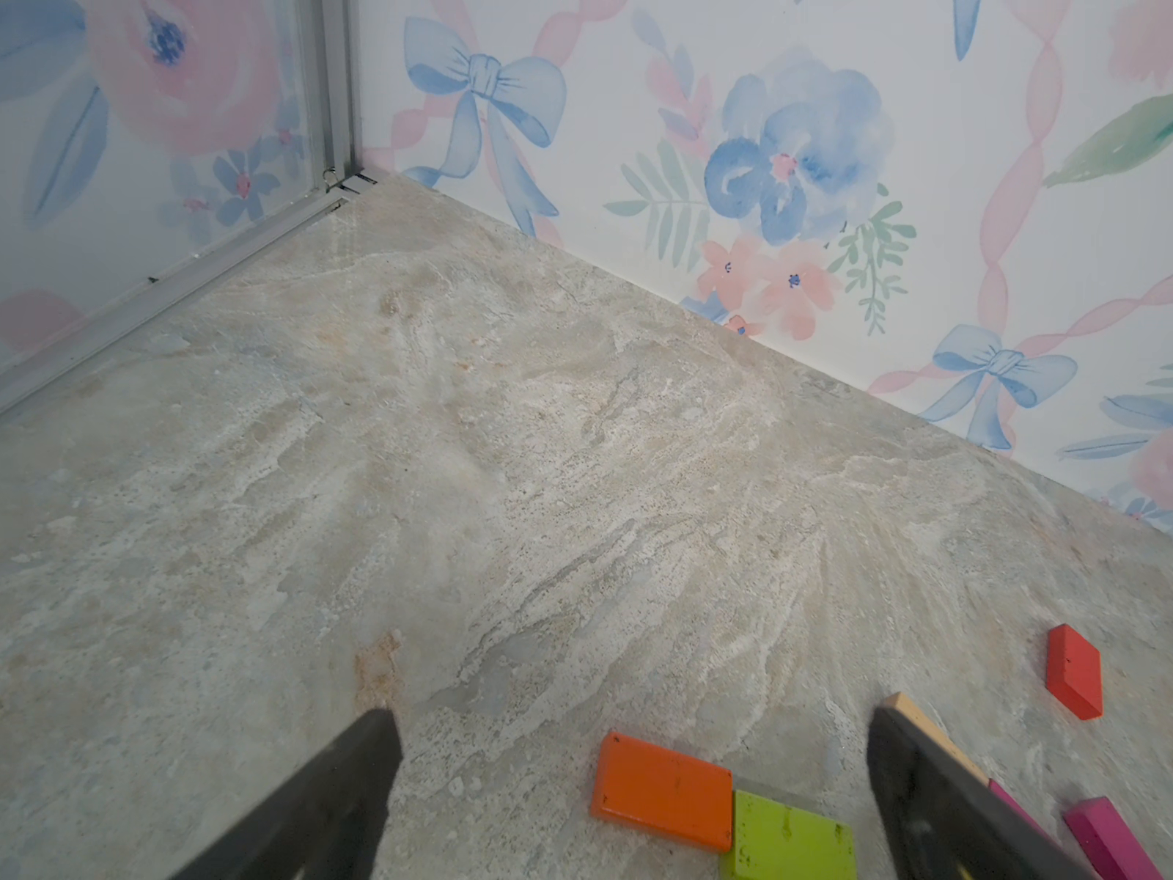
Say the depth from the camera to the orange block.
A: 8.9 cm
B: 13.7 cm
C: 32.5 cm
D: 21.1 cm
D
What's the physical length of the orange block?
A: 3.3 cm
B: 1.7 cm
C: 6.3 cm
C
